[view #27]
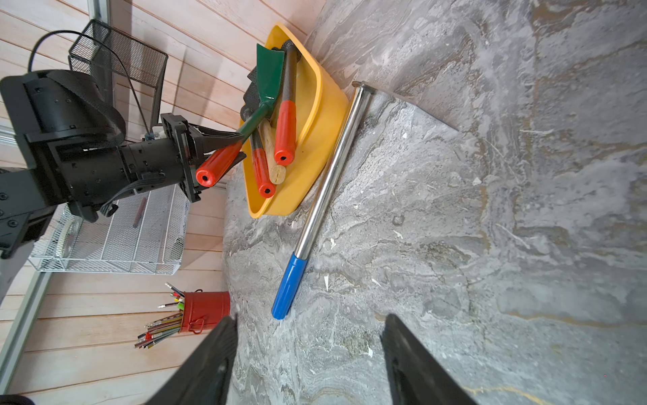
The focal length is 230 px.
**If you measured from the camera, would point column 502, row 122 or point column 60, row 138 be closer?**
point column 502, row 122

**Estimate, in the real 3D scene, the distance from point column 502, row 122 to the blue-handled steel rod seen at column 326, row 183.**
about 199 millimeters

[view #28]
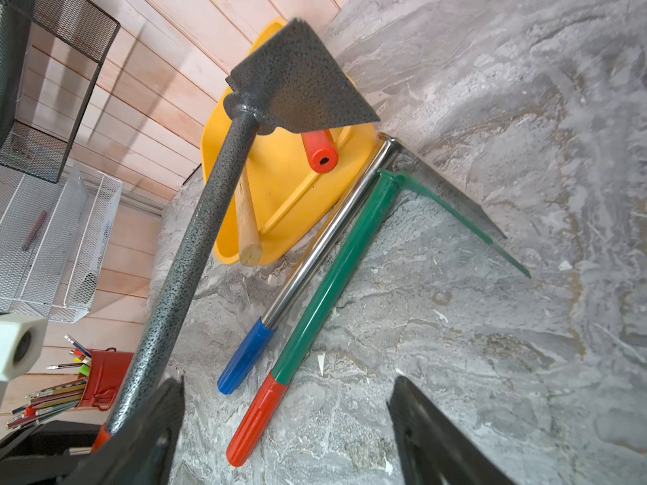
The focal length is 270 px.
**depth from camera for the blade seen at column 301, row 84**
about 177 millimeters

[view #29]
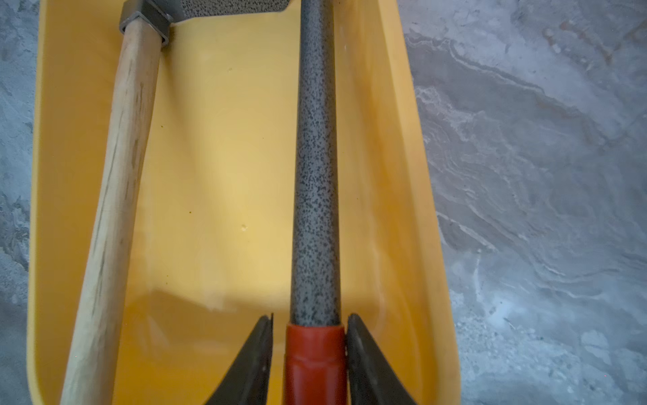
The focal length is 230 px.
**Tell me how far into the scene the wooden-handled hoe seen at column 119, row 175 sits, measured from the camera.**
about 148 millimeters

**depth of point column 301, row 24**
about 128 millimeters

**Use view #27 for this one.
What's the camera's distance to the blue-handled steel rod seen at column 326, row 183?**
about 324 millimeters

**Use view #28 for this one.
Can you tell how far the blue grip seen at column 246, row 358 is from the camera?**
about 339 millimeters

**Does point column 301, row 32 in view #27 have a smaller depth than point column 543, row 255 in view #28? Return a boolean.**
false

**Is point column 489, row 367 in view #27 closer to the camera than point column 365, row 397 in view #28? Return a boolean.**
true

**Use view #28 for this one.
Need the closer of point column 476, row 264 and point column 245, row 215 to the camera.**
point column 476, row 264

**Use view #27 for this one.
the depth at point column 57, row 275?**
about 611 millimeters

